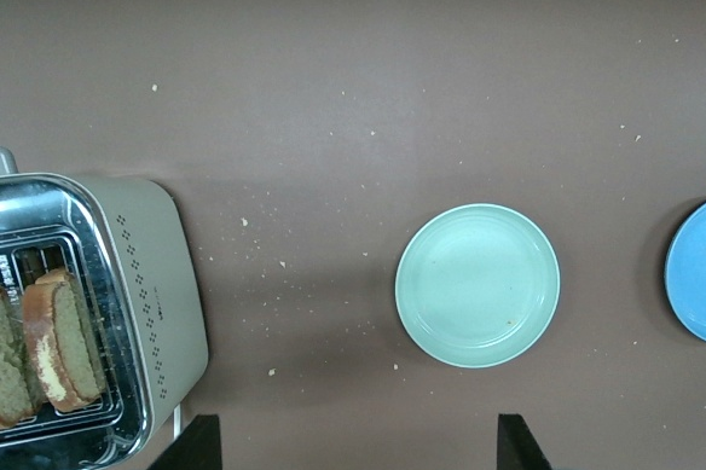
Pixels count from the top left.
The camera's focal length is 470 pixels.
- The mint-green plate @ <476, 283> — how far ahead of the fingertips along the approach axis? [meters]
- 0.408m
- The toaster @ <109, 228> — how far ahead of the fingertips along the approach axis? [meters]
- 0.215m
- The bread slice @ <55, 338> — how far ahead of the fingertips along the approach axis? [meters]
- 0.161m
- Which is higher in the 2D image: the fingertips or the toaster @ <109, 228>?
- The toaster @ <109, 228>
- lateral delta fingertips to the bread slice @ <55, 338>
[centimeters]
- Left 22.6cm
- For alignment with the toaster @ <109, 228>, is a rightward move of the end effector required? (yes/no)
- No
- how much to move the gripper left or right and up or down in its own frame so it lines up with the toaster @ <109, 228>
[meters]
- Left 0.216m, up 0.058m
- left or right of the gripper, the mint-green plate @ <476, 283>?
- Right
